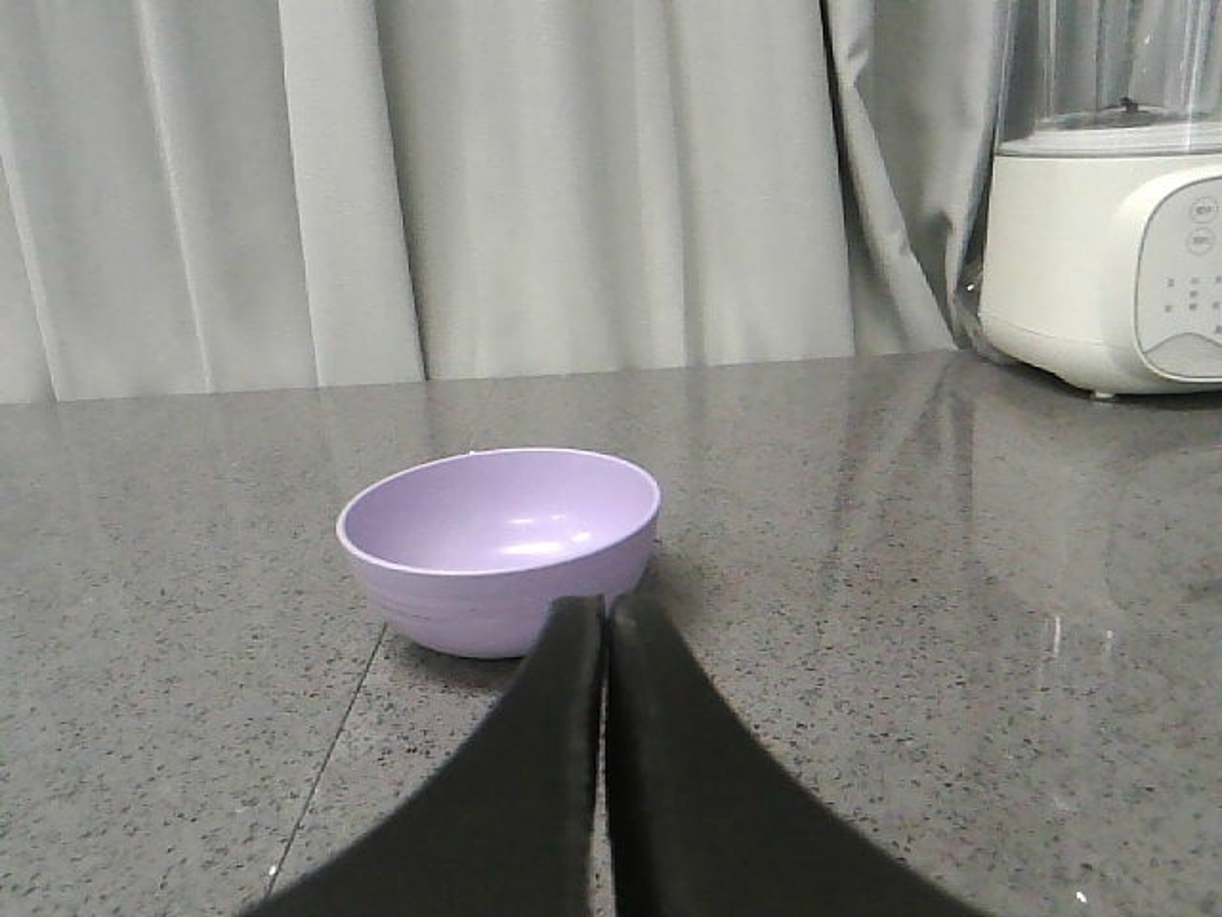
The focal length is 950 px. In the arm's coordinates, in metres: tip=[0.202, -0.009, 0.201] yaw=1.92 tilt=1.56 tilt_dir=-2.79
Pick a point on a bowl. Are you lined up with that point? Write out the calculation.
Bowl: at (468, 543)
Going straight down, the gripper lands: below the image
Error right in the image ≈ -0.065 m
Error up in the image ≈ 0.293 m
Image right, in the arm's axes = (cos(yaw), sin(yaw)) = (cos(1.92), sin(1.92)) = (-0.342, 0.940)
Image up, in the arm's axes = (-sin(yaw), cos(yaw)) = (-0.940, -0.342)
Move = error right × image right + error up × image up = -0.065 × (-0.342, 0.940) + 0.293 × (-0.940, -0.342) = (-0.253, -0.161) m
New position = tip + move = (0.202, -0.009) + (-0.253, -0.161) = (-0.051, -0.170) m
Length of the move = √((-0.253)² + (-0.161)²) = 0.300 m
Lined up (within 0.02 m)? 0.300 ≥ 0.02, so no
